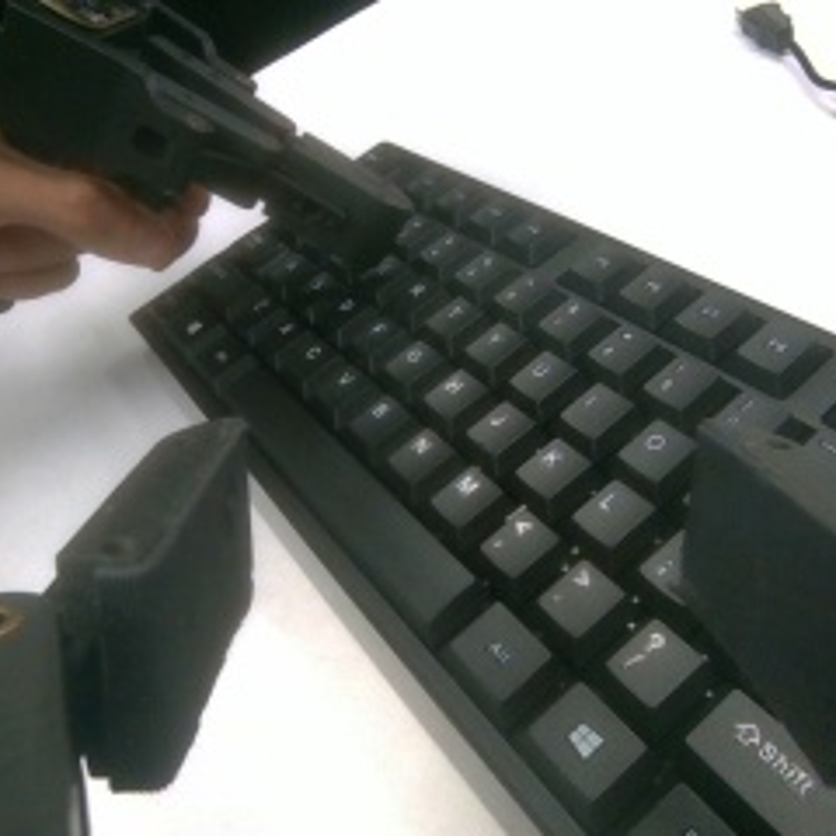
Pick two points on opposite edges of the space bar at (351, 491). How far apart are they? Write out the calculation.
Real span ≈ 1.8 cm
Edges: (320, 523), (370, 474)
Span in pixels = √((370 - 320)² + (523 - 474)²) = 70 px
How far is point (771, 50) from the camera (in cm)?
31.3
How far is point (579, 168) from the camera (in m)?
0.295
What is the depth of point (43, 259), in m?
0.243
